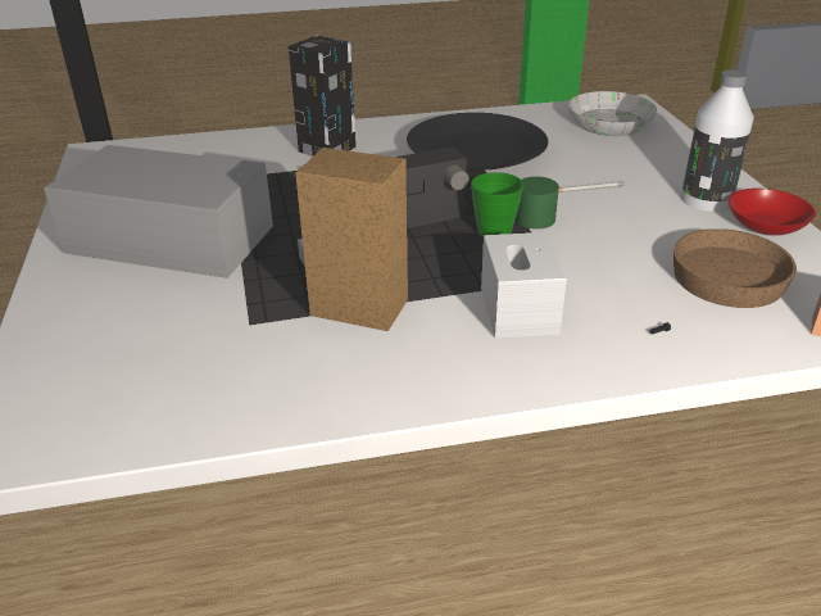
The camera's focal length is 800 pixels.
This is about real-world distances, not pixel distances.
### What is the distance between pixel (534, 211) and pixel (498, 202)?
0.074 metres

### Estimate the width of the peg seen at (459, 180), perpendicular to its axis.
0.025 metres

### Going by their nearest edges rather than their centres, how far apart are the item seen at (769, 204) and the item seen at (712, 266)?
0.033 metres

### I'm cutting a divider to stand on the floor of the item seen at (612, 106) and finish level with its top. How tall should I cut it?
0.026 metres

